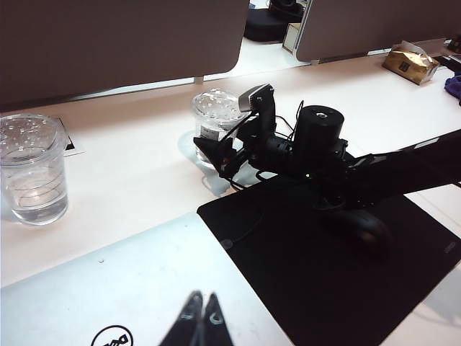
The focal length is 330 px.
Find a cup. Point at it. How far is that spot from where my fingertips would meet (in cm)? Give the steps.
Where the fingertips would meet: pixel (204, 305), depth ≈ 9.5 cm
Cup: pixel (32, 138), depth ≈ 37.8 cm
Ahead = object depth - fingertip depth = 37.8 - 9.5 = 28.3 cm
Right of the fingertips ≈ -22.5 cm
Down from the fingertips ≈ -7.8 cm
Total distance = √(ahead² + right² + down²) = √(28.3² + (-22.5)² + (-7.8)²) = 37.0 cm
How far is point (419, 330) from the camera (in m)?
0.420
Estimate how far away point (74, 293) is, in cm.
36.2
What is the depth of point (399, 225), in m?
0.550
